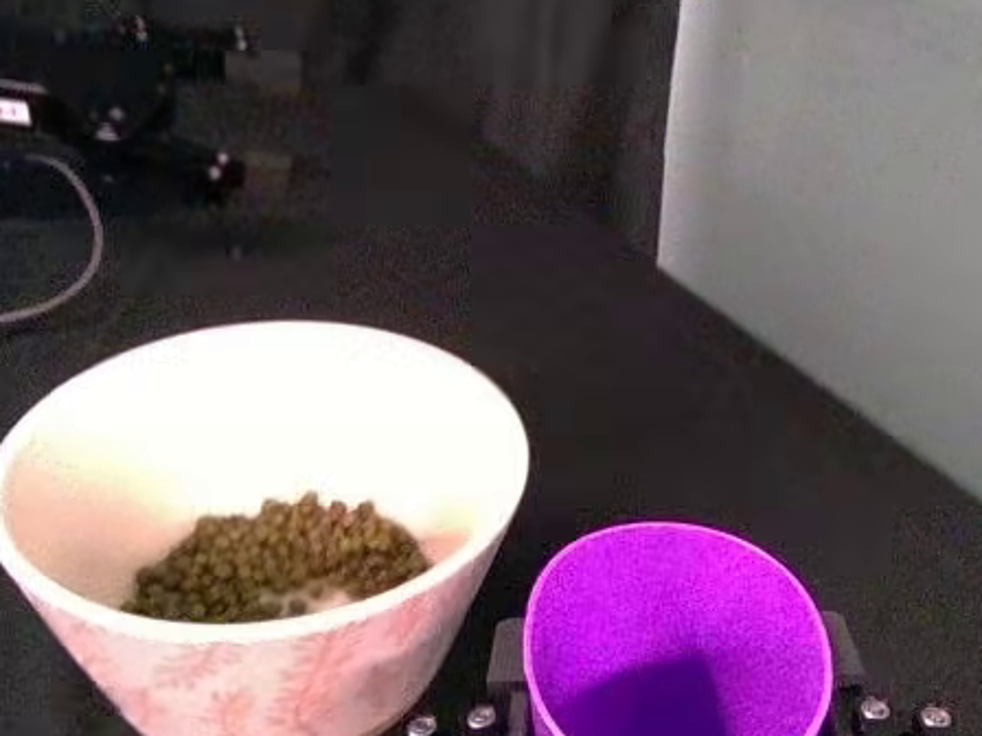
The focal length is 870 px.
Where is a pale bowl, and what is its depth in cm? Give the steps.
Position in the image: (44, 461)
Edge pixels: (89, 675), (451, 353)
Size in pixels = sqrt((451 - 89)^2 + (675 - 353)^2) = 484 px
Physical size: about 12.9 cm
Depth = focal length * physical size / size in pixels = 870 * 12.9 / 484 = 23.2 cm
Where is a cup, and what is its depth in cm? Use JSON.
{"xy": [671, 667], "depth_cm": 16.5}
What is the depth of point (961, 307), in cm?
71.4
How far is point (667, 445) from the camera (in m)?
0.390
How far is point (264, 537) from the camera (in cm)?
27.7
